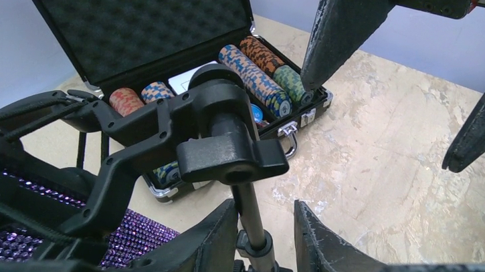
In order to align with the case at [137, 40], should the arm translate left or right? Left!
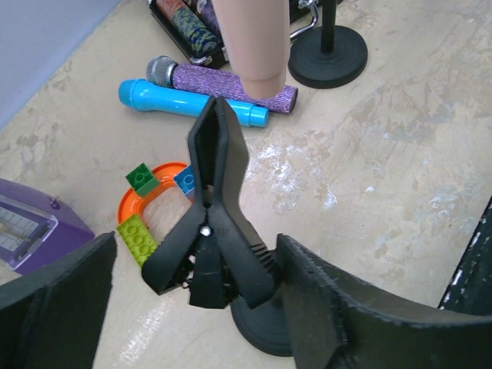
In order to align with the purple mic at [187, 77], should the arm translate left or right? Left!
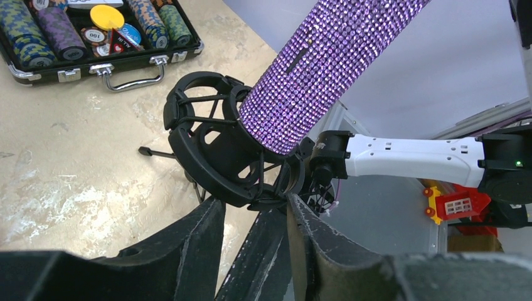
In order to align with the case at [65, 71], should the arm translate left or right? Left!
